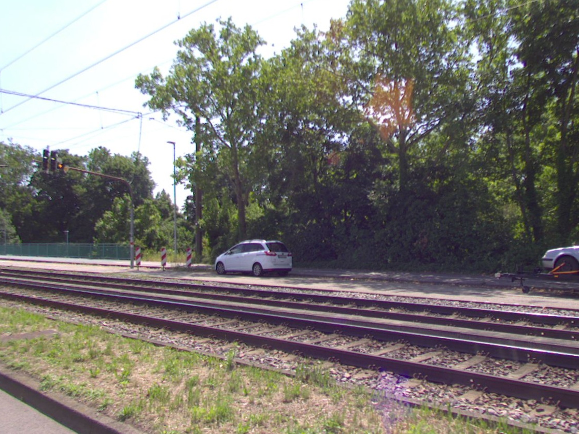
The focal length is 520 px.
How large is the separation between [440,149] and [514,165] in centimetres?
359

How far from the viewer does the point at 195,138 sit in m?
33.7

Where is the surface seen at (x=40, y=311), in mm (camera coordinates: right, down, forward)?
(-5005, 1871, 10861)

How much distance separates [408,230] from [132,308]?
53.4ft

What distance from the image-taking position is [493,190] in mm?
27686

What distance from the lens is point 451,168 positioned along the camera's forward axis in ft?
83.9

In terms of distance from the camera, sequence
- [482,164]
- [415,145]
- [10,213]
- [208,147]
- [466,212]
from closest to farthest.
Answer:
1. [482,164]
2. [466,212]
3. [415,145]
4. [208,147]
5. [10,213]

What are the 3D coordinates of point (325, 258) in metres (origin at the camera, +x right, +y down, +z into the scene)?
(2.07, 2.28, 28.92)

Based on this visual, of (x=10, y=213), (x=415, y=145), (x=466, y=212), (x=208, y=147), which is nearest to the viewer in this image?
(x=466, y=212)

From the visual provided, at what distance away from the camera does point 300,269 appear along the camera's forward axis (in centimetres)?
2757

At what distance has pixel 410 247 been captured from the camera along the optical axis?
24.4m

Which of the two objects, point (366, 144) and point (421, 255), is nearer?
point (421, 255)

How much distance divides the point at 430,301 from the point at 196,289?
7650mm

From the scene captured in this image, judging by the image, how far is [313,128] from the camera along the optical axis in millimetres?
30154

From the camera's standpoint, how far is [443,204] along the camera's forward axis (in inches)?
964

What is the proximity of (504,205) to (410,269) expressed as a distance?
295 inches

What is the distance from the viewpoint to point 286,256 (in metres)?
24.1

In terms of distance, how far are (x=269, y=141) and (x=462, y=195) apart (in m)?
13.4

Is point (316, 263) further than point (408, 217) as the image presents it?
Yes

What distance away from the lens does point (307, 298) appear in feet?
41.9

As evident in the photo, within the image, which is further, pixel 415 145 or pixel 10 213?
pixel 10 213

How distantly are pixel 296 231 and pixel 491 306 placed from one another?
20609mm

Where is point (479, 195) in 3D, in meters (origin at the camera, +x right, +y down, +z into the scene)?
(9.58, -1.06, 25.43)
